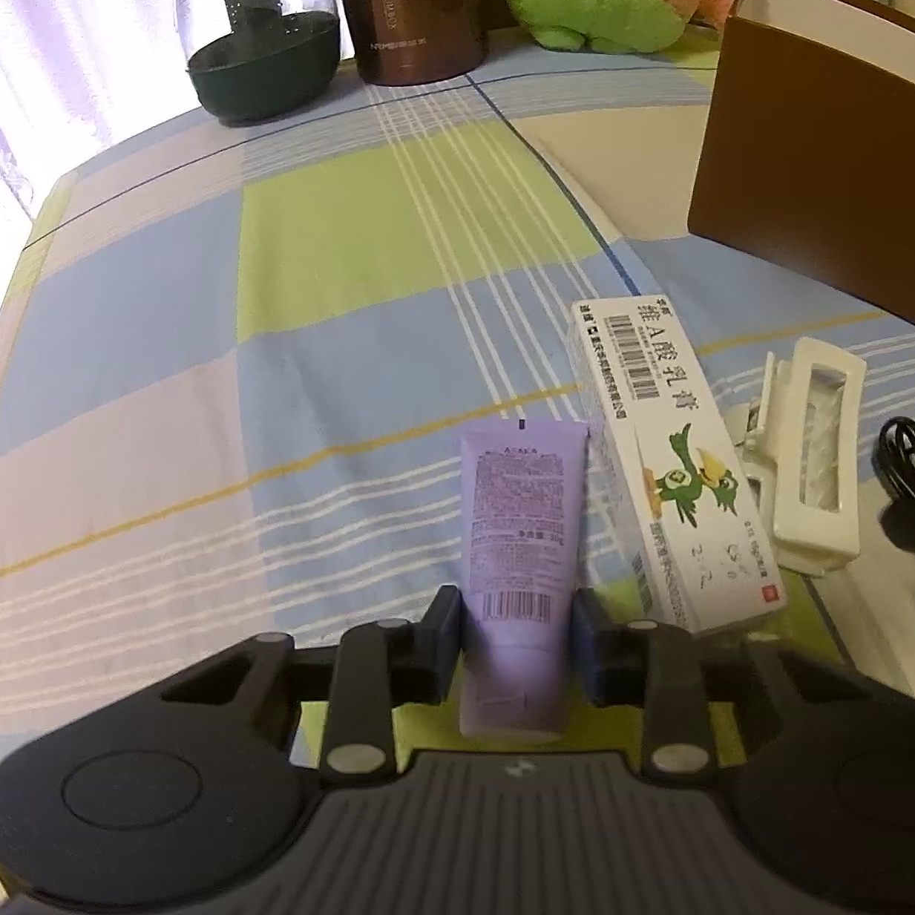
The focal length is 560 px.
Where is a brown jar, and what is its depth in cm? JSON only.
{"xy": [424, 39], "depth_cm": 31.1}
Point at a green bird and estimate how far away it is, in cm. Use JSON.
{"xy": [680, 492], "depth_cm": 16.0}
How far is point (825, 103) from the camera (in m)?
0.157
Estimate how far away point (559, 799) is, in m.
0.054
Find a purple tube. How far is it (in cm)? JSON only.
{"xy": [520, 514], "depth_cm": 16.0}
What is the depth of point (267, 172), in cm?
28.7
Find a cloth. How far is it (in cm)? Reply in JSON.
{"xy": [311, 291], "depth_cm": 23.4}
